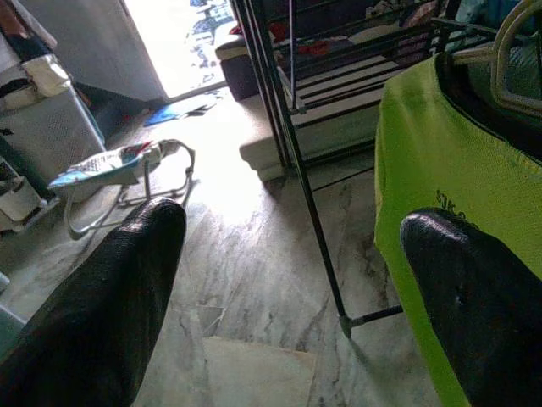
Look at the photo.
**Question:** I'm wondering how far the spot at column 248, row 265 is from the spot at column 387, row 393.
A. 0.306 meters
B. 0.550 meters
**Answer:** B.

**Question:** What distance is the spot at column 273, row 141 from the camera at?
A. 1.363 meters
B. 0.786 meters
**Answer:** A.

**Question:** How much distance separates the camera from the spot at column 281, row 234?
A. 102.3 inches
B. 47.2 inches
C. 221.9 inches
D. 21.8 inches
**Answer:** B.

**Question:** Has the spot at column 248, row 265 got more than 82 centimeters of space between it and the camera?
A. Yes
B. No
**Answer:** A.

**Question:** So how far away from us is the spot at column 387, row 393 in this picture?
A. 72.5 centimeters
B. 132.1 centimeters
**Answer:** A.

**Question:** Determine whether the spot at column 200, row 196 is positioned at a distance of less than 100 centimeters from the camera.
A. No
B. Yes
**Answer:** A.

